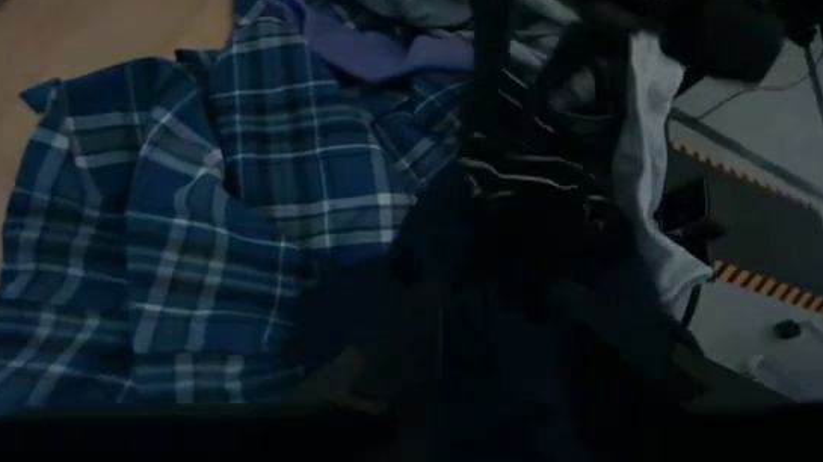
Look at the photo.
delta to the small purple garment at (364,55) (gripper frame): 6.4 centimetres left; 4.9 centimetres up; 20.9 centimetres forward
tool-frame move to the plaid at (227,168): 11.5 centimetres left; 0.1 centimetres up; 12.2 centimetres forward
